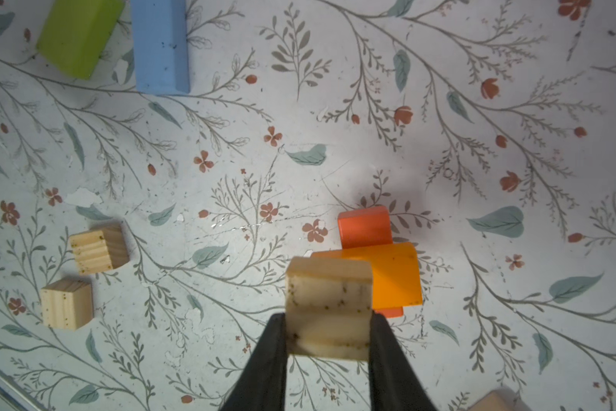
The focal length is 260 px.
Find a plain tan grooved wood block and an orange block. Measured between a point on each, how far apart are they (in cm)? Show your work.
Plain tan grooved wood block: pixel (67, 294), depth ≈ 19.9 cm
Orange block: pixel (365, 230), depth ≈ 14.8 cm
Offset in the image plane ≈ 22.9 cm
Depth offset = 19.9 - 14.8 = 5.1 cm
Straight-line distance = √(offset in the image plane² + depth offset²) = √(22.9² + 5.1²) = 23.5 cm
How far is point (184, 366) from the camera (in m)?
0.210
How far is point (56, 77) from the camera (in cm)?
19.4
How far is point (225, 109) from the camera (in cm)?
18.1
